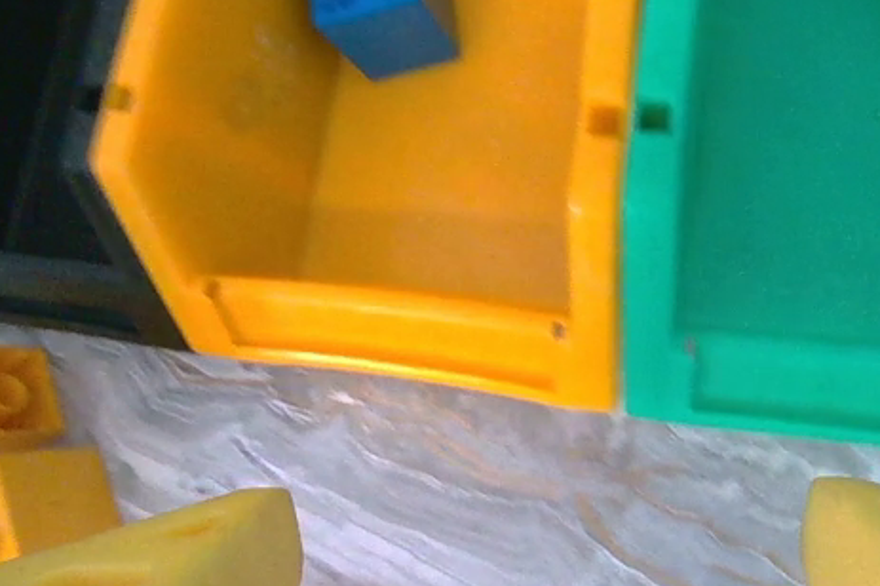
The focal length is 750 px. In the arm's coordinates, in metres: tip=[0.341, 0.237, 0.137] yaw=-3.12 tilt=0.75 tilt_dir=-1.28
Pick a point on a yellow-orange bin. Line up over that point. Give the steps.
Yellow-orange bin: at (445, 202)
Where the gripper would land: (655, 478)
Error right in the image ≈ -0.058 m
Error up in the image ≈ 0.082 m
Image right, in the arm's axes = (cos(yaw), sin(yaw)) = (cos(-3.12), sin(-3.12)) = (-1.000, -0.022)
Image up, in the arm's axes = (-sin(yaw), cos(yaw)) = (0.022, -1.000)
Move = error right × image right + error up × image up = -0.058 × (-1.000, -0.022) + 0.082 × (0.022, -1.000) = (0.060, -0.081) m
New position = tip + move = (0.341, 0.237) + (0.060, -0.081) = (0.401, 0.156) m
Distance to move = √(0.060² + (-0.081)²) = 0.101 m
Lined up to begin with (within 0.02 m)? 0.101 ≥ 0.02, so no
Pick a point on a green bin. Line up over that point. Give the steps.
Green bin: at (844, 219)
Where the gripper would land: (655, 478)
Error right in the image ≈ 0.056 m
Error up in the image ≈ 0.067 m
Image right, in the arm's axes = (cos(yaw), sin(yaw)) = (cos(-3.12), sin(-3.12)) = (-1.000, -0.022)
Image up, in the arm's axes = (-sin(yaw), cos(yaw)) = (0.022, -1.000)
Move = error right × image right + error up × image up = 0.056 × (-1.000, -0.022) + 0.067 × (0.022, -1.000) = (-0.055, -0.068) m
New position = tip + move = (0.341, 0.237) + (-0.055, -0.068) = (0.286, 0.169) m
Distance to move = √((-0.055)² + (-0.068)²) = 0.087 m
Lined up to begin with (within 0.02 m)? 0.087 ≥ 0.02, so no
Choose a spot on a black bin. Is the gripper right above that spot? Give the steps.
Black bin: at (8, 29)
Where the gripper would land: (655, 478)
Error right in the image ≈ -0.215 m
Error up in the image ≈ 0.155 m
Image right, in the arm's axes = (cos(yaw), sin(yaw)) = (cos(-3.12), sin(-3.12)) = (-1.000, -0.022)
Image up, in the arm's axes = (-sin(yaw), cos(yaw)) = (0.022, -1.000)
Move = error right × image right + error up × image up = -0.215 × (-1.000, -0.022) + 0.155 × (0.022, -1.000) = (0.218, -0.150) m
New position = tip + move = (0.341, 0.237) + (0.218, -0.150) = (0.559, 0.087) m
Distance to move = √(0.218² + (-0.150)²) = 0.265 m
Lined up (within 0.02 m)? 0.265 ≥ 0.02, so no
